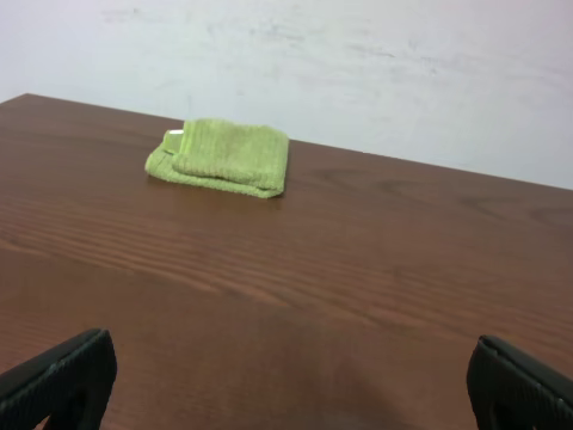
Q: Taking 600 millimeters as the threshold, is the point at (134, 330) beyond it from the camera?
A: No
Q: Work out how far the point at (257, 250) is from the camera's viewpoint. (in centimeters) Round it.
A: 38 centimeters from the camera.
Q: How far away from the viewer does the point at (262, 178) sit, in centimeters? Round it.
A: Roughly 46 centimeters from the viewpoint.
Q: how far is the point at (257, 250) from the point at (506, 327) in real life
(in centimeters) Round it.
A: Roughly 24 centimeters.
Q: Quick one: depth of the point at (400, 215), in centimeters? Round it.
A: Somewhere near 47 centimeters.
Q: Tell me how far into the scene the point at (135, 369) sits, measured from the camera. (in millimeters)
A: 263 millimeters or so.
